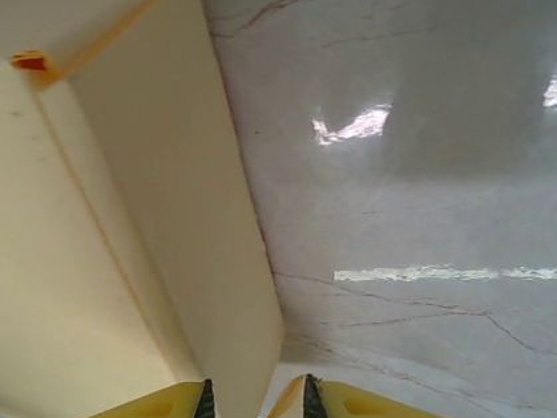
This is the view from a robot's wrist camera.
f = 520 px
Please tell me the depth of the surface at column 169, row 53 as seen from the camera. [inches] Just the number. 3.4
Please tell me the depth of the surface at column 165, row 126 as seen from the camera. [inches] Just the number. 3.4
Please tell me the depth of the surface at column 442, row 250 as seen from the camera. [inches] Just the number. 4.6
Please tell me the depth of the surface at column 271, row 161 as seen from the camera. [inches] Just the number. 4.5
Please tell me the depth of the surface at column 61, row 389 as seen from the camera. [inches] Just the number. 5.1
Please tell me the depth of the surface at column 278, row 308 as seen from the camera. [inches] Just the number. 5.7
